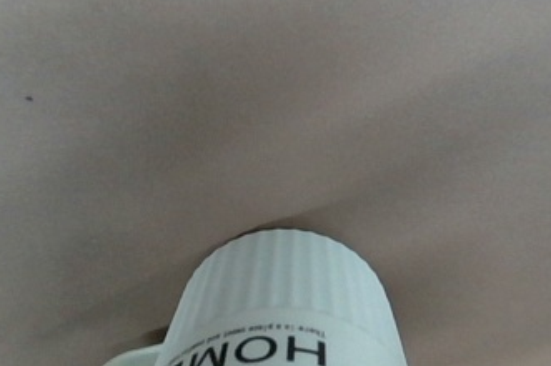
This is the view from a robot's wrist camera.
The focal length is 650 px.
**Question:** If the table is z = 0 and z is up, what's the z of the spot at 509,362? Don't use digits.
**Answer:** zero inches

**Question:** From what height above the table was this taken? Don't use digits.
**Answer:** eight inches

